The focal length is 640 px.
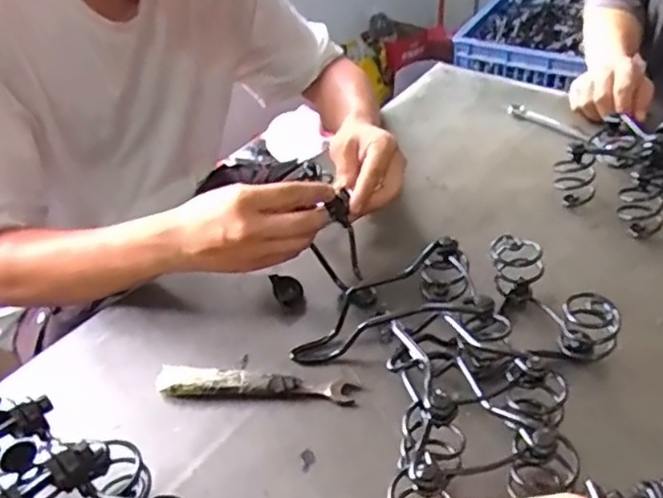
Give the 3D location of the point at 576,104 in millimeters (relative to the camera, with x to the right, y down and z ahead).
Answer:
(327, -193, 854)

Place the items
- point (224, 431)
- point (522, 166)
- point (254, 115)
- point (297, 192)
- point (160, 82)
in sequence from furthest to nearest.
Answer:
point (254, 115) > point (160, 82) > point (522, 166) > point (297, 192) > point (224, 431)

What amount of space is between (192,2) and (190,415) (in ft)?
1.687

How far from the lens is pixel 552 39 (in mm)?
1942

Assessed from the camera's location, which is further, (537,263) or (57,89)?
(57,89)

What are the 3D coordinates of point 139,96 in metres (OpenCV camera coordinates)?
(-0.259, -0.205, 0.864)

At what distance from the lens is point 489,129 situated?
863 mm

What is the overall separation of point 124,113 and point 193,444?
0.505 m

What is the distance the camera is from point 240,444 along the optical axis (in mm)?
503

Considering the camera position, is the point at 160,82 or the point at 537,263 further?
the point at 160,82

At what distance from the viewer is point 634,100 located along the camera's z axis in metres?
0.811

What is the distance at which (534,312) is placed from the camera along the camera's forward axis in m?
0.607

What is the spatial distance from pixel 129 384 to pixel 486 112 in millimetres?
603

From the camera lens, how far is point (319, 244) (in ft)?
2.317

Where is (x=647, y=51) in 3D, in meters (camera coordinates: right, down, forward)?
(0.505, -0.316, 1.023)

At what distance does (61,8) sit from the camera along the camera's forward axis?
668 millimetres

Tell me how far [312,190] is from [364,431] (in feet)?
0.708

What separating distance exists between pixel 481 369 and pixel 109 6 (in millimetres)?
599

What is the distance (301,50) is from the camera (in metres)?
0.956

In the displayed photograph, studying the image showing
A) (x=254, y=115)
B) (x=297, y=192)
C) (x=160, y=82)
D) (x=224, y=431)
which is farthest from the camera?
(x=254, y=115)

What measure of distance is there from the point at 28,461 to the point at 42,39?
47.8 cm

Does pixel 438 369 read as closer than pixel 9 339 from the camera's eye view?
Yes

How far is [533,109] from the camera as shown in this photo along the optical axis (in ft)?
2.911
